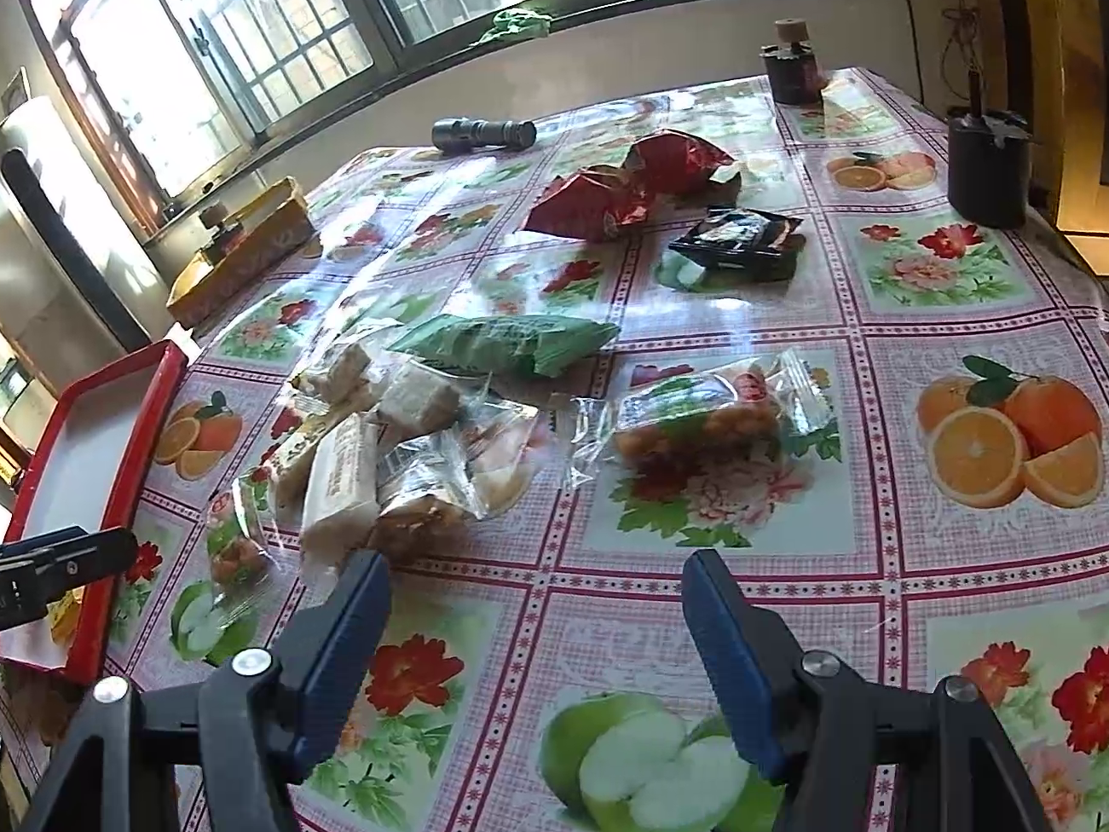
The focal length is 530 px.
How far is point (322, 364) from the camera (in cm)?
28.6
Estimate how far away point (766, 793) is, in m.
0.108
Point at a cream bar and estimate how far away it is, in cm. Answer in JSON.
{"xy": [338, 475], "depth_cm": 20.6}
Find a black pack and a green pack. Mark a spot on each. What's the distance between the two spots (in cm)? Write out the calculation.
Black pack: at (740, 239), depth ≈ 25.2 cm
Green pack: at (514, 345), depth ≈ 25.1 cm
Offset across the image ≈ 13.4 cm
Depth offset = 25.2 - 25.1 = 0.1 cm
Total distance = √(offset across the image² + depth offset²) = √(13.4² + 0.1²) = 13.4 cm
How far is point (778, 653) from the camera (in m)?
0.077
